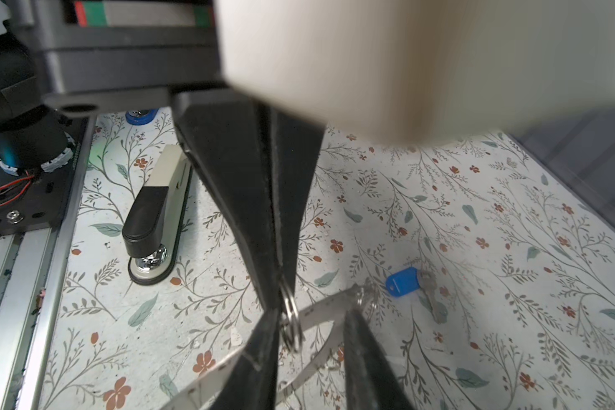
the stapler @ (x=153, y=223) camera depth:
10 in
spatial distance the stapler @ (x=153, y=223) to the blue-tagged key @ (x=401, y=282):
10 in
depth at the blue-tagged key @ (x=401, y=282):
12 in
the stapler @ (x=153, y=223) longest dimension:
6 in
